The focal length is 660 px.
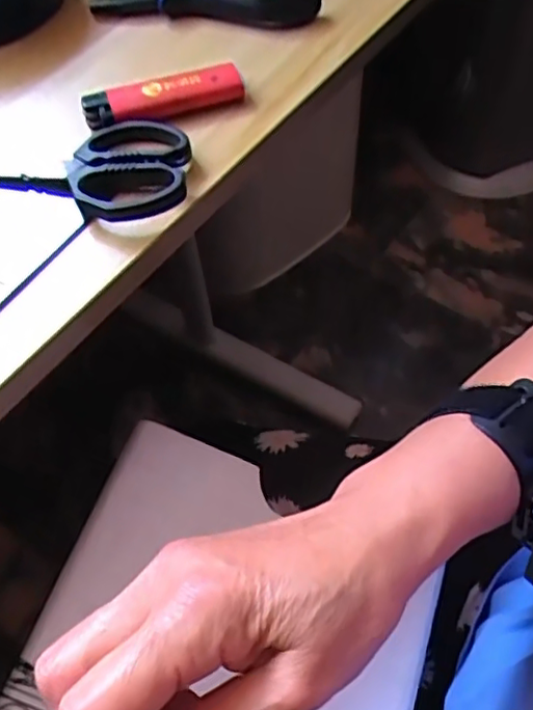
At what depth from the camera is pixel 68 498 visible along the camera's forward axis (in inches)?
44.26

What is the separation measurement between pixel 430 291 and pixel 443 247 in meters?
0.13

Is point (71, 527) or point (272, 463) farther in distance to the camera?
point (71, 527)

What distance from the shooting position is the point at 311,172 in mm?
1203

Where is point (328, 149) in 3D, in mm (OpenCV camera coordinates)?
(109, -356, 1160)

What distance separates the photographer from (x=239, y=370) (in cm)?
120.7

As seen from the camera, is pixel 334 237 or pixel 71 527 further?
pixel 334 237

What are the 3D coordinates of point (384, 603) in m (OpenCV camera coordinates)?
(0.042, 0.087, 0.225)

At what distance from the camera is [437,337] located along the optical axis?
4.113 feet

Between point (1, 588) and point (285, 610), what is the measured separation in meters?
0.94

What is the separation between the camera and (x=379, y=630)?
0.22 metres

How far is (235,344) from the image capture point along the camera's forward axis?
122.4cm

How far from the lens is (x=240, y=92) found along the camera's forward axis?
0.33 metres

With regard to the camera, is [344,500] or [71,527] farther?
[71,527]

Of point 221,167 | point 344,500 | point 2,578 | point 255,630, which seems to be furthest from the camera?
point 2,578

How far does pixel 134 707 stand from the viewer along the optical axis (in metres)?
0.19

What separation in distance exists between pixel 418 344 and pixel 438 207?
15.15 inches

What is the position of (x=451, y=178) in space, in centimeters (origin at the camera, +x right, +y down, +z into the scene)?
(41.8, -39.9, 149.1)

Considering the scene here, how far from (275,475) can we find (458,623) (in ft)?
0.59

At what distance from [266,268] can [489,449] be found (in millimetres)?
1149

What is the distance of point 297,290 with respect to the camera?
1.33m

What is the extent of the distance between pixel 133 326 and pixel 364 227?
534mm

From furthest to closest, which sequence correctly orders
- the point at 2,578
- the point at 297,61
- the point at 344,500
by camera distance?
the point at 2,578, the point at 297,61, the point at 344,500
